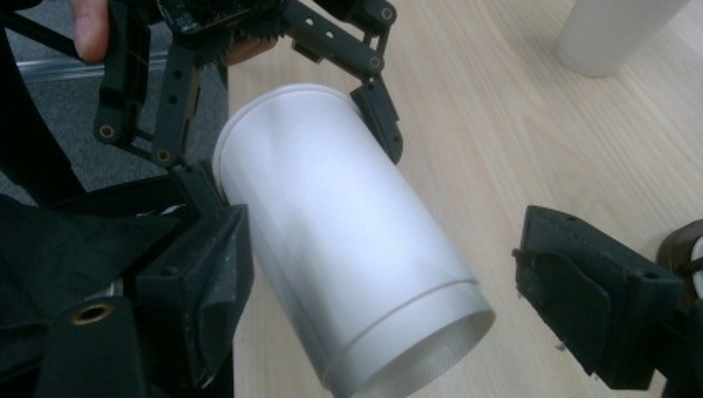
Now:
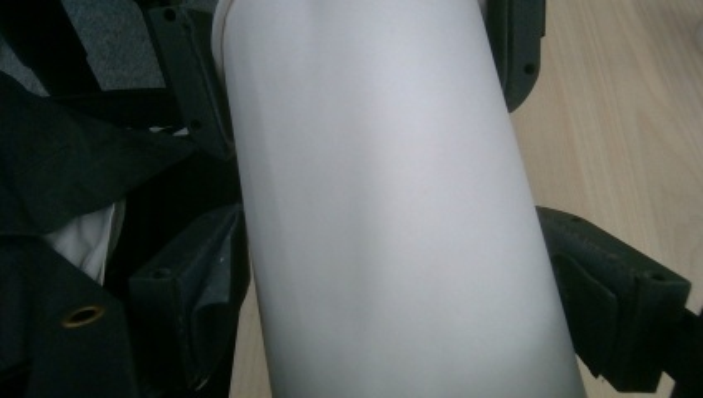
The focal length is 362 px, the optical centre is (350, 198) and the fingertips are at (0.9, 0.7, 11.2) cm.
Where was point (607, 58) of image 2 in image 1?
[493, 82]
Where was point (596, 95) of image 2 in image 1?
[489, 111]
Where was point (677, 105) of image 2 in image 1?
[553, 106]
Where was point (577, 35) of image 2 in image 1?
[466, 70]
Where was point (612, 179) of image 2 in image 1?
[514, 173]
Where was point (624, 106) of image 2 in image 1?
[513, 116]
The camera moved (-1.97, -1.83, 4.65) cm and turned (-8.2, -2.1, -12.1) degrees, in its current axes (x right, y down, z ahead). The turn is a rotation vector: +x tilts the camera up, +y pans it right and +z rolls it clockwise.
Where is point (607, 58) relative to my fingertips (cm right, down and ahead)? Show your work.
Same point in image 1: (493, 82)
Lens distortion: small
With the camera's turn undone = (493, 82) rotated by (8.2, 2.1, 12.1) degrees = (545, 57)
Disparity in x = 545 - 607 = -62 px
Pixels from centre = 545 - 350 = 195 px
Depth = (focal length * move right - pixels from centre * move ahead) / disparity = (362 * (-1.97) - 195 * 4.65) / (-62) = (-713.14 - 906.75) / (-62) = -1619.89 / (-62) = 26.1 cm
Right of the camera ~ 18.8 cm
Down from the camera ~ -10.2 cm
Offset = (right, down, depth) - fingertips = (18.8, -10.2, 26.1) - (0.9, 0.7, 11.2) = (17.9, -10.9, 14.9) cm
Between the fingers? no
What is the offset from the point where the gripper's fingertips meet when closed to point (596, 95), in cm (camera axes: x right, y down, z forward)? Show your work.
Same point in image 1: (489, 111)
Lens distortion: small
With the camera's turn undone = (489, 111) rotated by (8.2, 2.1, 12.1) degrees = (532, 87)
Disparity in x = 532 - 596 = -64 px
Pixels from centre = 532 - 350 = 182 px
Depth = (focal length * move right - pixels from centre * move ahead) / disparity = (362 * (-1.97) - 182 * 4.65) / (-64) = (-713.14 - 846.3) / (-64) = -1559.44 / (-64) = 24.4 cm
Right of the camera ~ 16.7 cm
Down from the camera ~ -7.1 cm
Offset = (right, down, depth) - fingertips = (16.7, -7.1, 24.4) - (0.9, 0.7, 11.2) = (15.8, -7.8, 13.2) cm
Between the fingers? no
